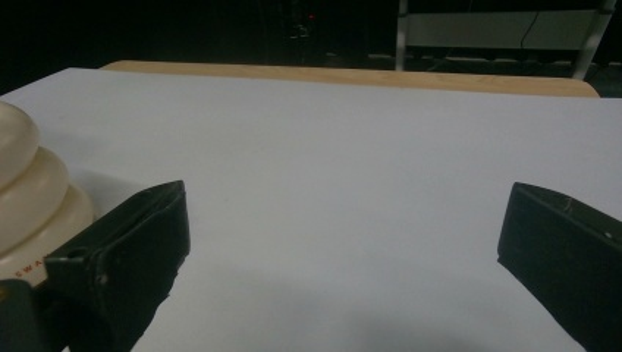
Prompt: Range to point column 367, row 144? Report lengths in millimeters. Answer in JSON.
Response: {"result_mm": 282}

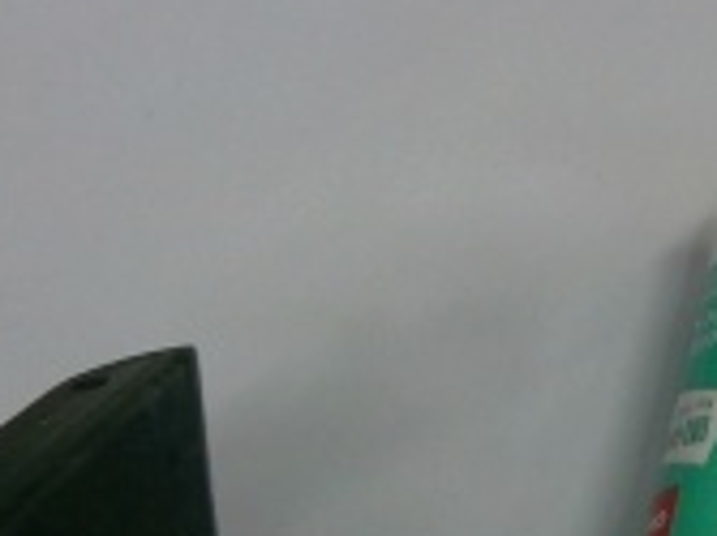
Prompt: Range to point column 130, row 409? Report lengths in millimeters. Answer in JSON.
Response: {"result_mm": 84}

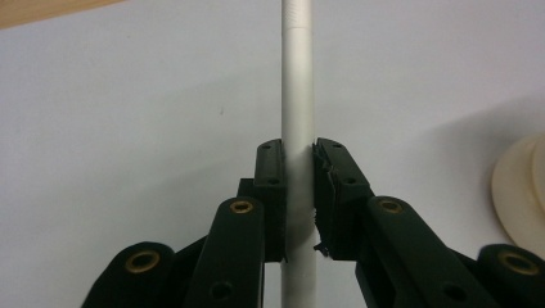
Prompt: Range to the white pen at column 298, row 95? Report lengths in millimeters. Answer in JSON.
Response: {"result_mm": 96}

